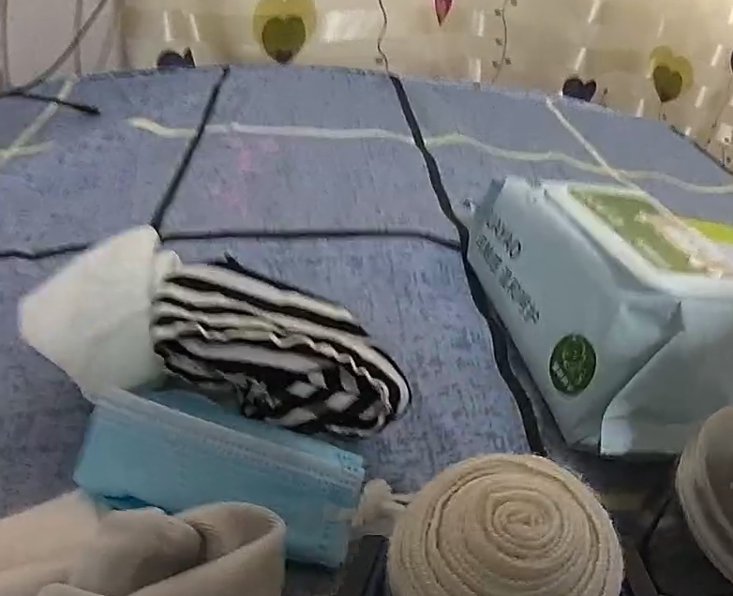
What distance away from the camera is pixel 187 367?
17.7 cm

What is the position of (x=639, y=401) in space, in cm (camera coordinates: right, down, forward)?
(9.1, 3.3, 17.4)

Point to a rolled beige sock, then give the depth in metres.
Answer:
(504, 555), 0.081 metres

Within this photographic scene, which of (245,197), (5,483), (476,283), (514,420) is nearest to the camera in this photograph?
(5,483)

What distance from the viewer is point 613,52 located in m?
0.614

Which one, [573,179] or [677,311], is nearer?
[677,311]

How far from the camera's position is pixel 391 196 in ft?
1.131

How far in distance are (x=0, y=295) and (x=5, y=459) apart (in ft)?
0.332

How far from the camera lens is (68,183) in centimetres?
33.0

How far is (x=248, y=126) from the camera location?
0.413 m

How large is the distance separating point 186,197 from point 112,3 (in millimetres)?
341

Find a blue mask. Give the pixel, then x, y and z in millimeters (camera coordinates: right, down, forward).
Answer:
(212, 459), at (-44, 43, 153)

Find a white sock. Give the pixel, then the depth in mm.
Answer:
(91, 311), 186 mm

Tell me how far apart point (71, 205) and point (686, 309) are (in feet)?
1.052

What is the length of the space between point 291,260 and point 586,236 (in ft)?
0.451

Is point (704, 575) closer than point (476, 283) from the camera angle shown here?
Yes

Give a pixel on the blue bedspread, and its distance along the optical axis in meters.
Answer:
(306,170), 0.363 meters

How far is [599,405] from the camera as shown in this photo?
0.189m

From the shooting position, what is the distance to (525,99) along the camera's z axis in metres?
0.557

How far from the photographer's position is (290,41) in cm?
53.6

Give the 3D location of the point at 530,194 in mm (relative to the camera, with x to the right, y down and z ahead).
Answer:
(72, -49, 254)
